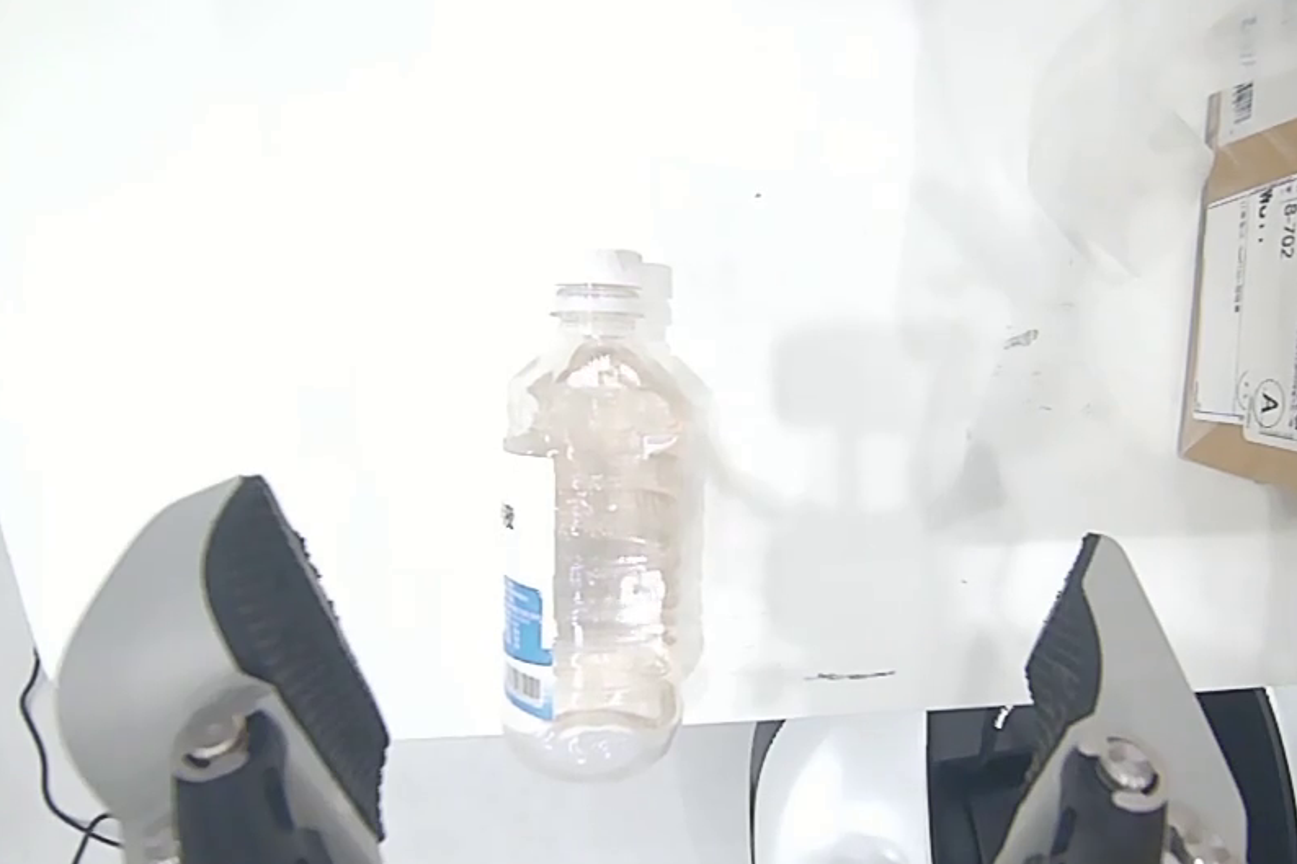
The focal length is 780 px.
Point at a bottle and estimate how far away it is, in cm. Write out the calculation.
Pixel: (603, 415)
Endpoints: (588, 778), (604, 252)
Size in pixels = √((604 - 588)² + (778 - 252)²) = 526 px
Real size ≈ 18.9 cm
Distance from the camera = focal length × real size / size in pixels = 780 × 18.9 / 526 = 28.0 cm
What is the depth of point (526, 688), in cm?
26.3
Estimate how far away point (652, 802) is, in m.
1.00
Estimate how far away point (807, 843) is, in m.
0.64
